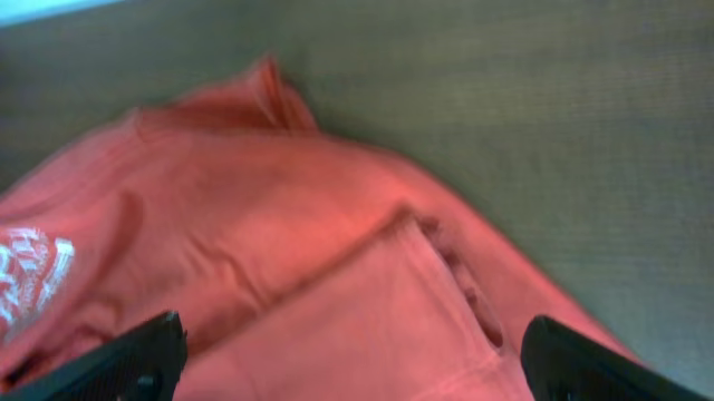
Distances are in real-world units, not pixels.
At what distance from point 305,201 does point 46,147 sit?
310mm

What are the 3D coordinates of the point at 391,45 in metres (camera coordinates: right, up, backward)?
(0.027, 0.113, -0.263)

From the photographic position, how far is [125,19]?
1.157 feet

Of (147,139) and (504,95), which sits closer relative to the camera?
(504,95)

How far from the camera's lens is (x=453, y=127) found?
0.242 meters

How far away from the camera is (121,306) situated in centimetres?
29.5

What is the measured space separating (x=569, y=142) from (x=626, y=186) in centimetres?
4.0

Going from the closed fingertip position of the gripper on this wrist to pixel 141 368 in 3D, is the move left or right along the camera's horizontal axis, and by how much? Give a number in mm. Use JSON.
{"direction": "left", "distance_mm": 44}

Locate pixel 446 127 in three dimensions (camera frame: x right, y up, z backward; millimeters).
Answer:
(63, 48, -244)

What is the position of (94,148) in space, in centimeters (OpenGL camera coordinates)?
(-21.2, 4.1, -29.3)

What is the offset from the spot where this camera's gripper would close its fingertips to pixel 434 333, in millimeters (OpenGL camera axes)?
(48, -44, -117)

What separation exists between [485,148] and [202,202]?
20.4 centimetres

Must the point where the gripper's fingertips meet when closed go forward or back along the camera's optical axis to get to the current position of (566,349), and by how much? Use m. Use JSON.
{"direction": "back", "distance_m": 0.018}

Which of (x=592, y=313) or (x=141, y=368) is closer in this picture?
(x=141, y=368)

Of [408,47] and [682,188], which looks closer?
[682,188]

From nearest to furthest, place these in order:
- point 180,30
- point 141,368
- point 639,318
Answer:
point 141,368 → point 639,318 → point 180,30

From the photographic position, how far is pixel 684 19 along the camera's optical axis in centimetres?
20.9

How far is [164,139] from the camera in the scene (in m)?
0.267

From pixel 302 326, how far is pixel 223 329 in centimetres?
6.7

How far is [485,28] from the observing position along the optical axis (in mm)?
243

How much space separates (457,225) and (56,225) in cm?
33.9

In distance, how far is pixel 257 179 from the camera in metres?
0.255

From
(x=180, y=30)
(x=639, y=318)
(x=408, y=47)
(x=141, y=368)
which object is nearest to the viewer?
(x=141, y=368)

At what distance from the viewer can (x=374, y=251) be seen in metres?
0.232

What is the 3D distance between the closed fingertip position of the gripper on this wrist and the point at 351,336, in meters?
0.144

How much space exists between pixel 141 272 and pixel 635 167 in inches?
13.99

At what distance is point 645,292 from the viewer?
199 mm
